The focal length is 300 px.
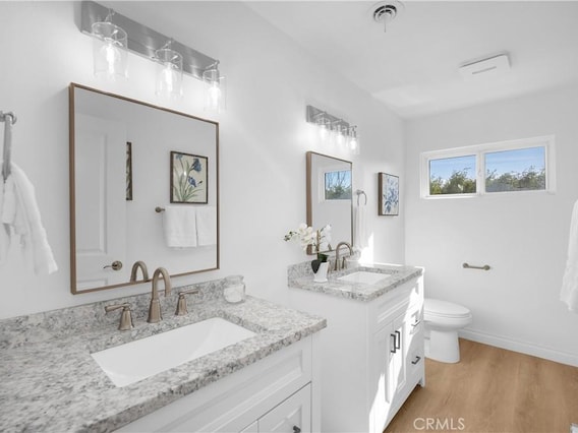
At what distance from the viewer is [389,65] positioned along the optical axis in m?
2.34

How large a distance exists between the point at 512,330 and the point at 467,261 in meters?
0.77

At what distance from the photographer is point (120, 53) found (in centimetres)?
118

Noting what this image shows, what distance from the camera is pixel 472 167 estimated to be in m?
3.25

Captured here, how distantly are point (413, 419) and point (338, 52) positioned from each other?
2.59m

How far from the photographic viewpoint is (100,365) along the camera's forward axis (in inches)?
38.3

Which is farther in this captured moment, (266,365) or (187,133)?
(187,133)

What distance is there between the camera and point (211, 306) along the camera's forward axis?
4.69 feet

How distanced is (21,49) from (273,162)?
1176 millimetres

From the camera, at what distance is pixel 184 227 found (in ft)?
4.64

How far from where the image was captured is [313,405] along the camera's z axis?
1219 mm

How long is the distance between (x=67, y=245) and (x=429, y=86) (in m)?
2.91

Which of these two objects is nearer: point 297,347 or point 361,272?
point 297,347

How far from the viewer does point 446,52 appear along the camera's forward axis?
213 centimetres

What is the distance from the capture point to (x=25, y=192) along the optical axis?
65 cm

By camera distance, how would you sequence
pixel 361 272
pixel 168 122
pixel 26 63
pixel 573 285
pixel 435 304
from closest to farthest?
pixel 573 285, pixel 26 63, pixel 168 122, pixel 361 272, pixel 435 304

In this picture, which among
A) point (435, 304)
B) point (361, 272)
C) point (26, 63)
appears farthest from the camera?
point (435, 304)

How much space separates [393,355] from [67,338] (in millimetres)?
1709

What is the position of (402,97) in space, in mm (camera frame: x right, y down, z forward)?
(1126, -1183, 2948)

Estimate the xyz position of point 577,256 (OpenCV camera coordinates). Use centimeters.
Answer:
(93, 13, 93)

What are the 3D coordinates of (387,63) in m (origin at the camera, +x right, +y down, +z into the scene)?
(0.76, -1.19, 2.31)

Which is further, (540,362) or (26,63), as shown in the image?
(540,362)

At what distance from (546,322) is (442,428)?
5.71 feet
